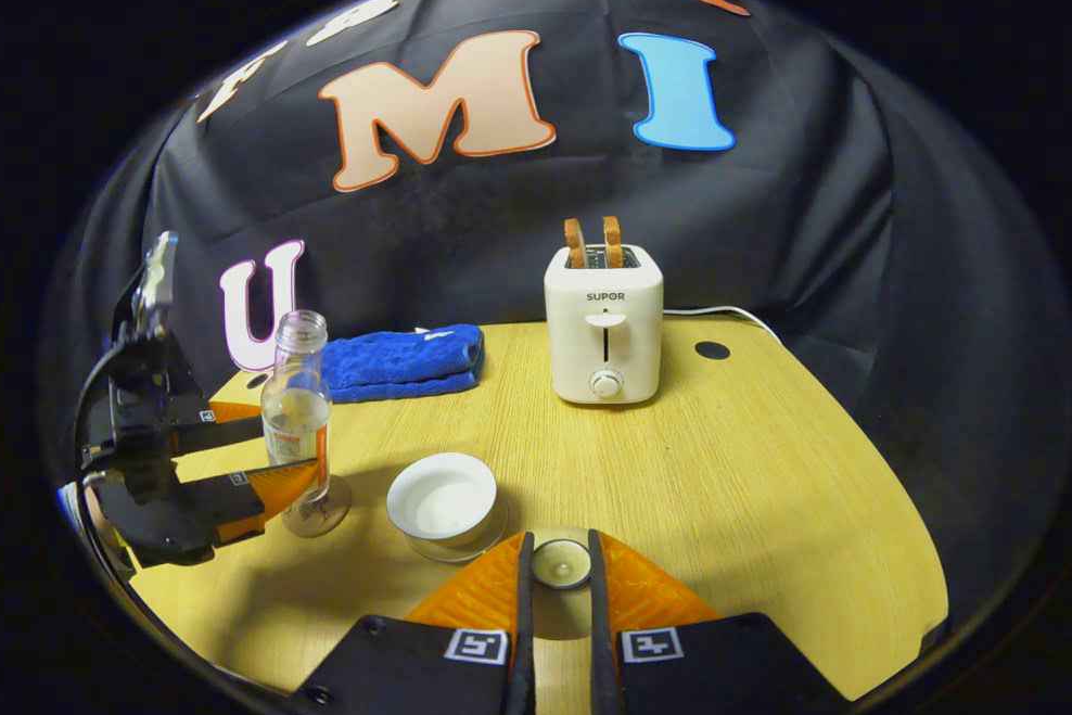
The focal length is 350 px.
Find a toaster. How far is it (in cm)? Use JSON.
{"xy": [600, 301], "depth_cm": 32.8}
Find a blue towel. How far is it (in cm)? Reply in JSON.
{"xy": [383, 366], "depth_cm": 49.1}
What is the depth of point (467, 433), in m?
0.39
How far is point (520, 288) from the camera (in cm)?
59.9
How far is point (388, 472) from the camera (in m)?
0.33
